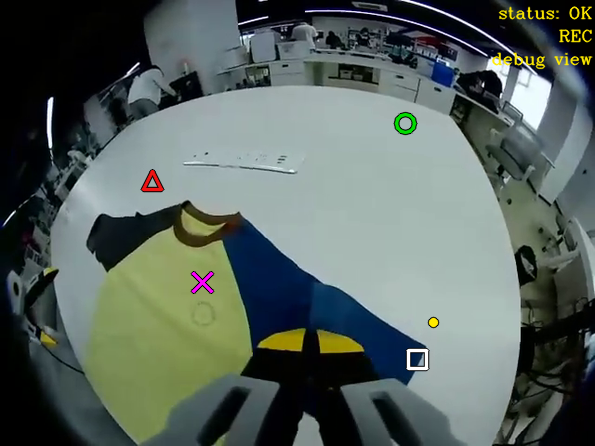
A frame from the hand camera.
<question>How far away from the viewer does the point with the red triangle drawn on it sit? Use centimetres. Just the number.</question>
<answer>36.3</answer>
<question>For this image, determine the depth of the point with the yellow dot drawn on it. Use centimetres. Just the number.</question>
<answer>18.4</answer>
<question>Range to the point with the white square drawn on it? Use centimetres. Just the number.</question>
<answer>15.7</answer>
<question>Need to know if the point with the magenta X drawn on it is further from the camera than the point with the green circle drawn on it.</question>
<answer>no</answer>
